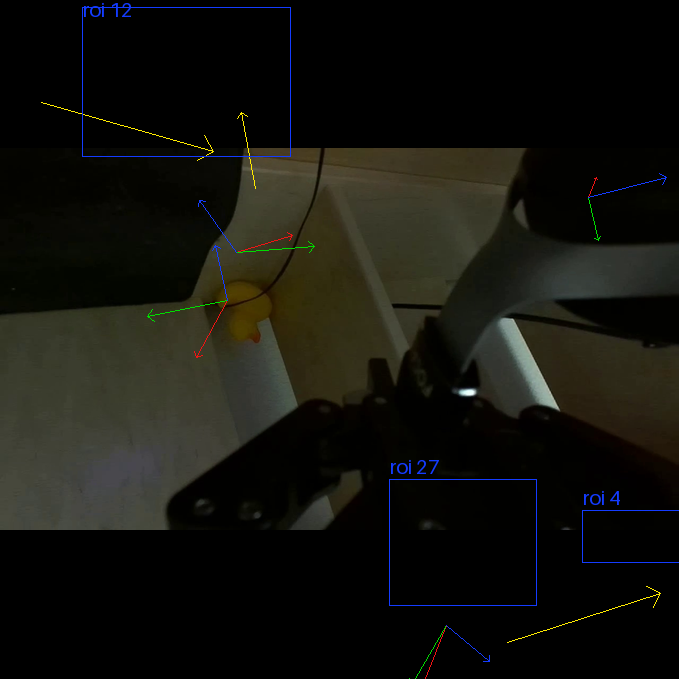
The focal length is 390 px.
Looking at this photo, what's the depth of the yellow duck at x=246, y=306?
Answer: It's about 0.52m away.
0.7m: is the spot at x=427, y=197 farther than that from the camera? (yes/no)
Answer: no
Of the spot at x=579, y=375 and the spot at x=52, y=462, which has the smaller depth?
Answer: I'd say the spot at x=52, y=462.
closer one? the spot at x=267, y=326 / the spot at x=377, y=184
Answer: Pretty sure it's the spot at x=377, y=184.
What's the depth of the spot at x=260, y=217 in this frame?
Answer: Its depth is about 0.40m.
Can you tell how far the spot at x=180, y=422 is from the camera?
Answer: That's 0.45m.
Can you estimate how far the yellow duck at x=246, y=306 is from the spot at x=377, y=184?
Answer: I get 0.23m.
